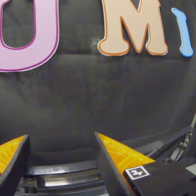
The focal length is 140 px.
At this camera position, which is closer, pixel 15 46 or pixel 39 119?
pixel 15 46

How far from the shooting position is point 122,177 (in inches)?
3.01

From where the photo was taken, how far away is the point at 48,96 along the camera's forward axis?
1.222ft

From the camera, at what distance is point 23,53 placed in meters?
0.308

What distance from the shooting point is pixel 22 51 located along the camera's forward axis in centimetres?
30.5

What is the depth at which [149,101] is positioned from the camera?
0.519 meters

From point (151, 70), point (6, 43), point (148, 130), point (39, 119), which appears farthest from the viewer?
point (148, 130)

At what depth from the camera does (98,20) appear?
1.169 feet

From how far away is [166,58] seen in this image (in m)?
0.498

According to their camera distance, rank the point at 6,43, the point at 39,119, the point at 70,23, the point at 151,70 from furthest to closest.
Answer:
the point at 151,70 > the point at 39,119 > the point at 70,23 > the point at 6,43

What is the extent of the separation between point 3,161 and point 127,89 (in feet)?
1.410

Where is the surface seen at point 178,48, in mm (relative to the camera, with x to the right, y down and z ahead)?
(392, -240, 520)

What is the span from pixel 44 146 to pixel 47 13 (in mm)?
478

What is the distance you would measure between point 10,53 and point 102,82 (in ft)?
0.938

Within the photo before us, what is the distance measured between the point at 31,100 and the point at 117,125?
311 mm

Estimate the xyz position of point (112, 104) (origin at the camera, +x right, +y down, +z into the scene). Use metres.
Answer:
(0.050, 0.025, 0.457)

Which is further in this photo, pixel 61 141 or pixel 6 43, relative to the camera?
pixel 61 141

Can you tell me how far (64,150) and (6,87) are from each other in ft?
1.022

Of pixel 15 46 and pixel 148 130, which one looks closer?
pixel 15 46

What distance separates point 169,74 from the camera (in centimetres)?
52.7

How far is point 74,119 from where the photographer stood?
42.3 centimetres

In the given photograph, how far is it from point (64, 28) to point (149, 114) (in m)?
0.473

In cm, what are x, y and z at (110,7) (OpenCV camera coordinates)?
(6.1, -31.8, 34.4)
